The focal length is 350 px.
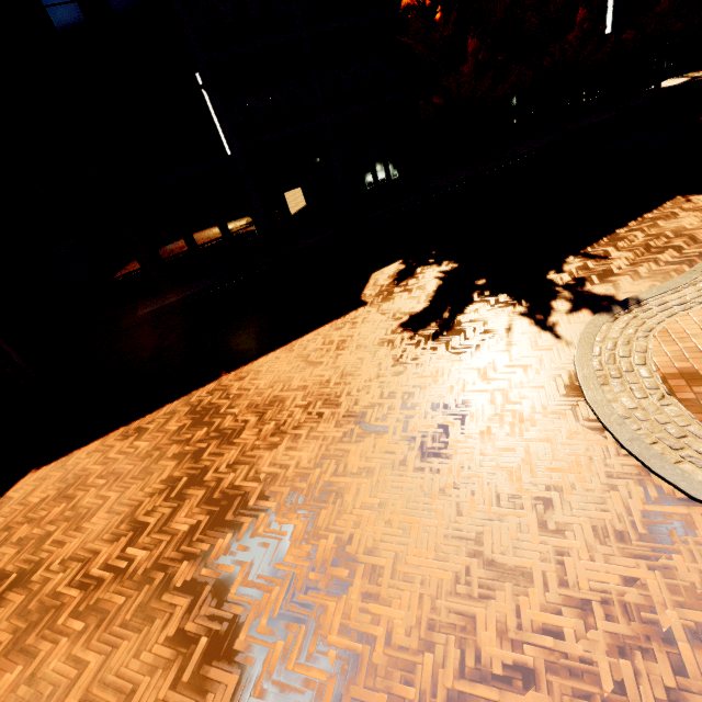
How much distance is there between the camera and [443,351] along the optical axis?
656 cm

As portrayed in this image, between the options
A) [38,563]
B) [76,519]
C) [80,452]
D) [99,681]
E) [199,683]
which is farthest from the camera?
[80,452]

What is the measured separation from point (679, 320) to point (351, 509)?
584 cm

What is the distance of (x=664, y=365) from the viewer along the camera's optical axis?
4.90 metres

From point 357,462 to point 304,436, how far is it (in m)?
1.13

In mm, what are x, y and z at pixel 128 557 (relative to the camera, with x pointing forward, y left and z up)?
(4707, 2979, -2773)

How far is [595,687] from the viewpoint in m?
2.65

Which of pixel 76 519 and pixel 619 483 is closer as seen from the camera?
pixel 619 483

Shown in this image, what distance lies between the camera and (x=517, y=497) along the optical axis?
397 centimetres

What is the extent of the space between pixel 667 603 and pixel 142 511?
6.28 m

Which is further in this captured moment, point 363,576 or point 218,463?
point 218,463

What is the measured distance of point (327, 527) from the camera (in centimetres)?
430

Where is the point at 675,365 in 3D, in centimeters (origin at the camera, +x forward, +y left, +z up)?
(486, -449, -21)

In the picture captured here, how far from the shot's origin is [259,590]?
3.89 m

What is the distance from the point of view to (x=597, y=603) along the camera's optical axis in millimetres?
3035

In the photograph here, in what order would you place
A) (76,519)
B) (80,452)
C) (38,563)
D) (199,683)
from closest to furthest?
(199,683) → (38,563) → (76,519) → (80,452)

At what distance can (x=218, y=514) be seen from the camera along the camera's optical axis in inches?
192

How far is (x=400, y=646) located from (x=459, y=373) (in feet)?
12.6

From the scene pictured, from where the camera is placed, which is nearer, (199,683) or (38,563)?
(199,683)

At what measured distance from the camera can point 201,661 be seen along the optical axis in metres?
3.48

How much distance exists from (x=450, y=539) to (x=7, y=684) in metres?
5.04

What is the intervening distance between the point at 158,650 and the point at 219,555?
3.25 ft

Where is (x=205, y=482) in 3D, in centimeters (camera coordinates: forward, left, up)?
(546, 226, -204)
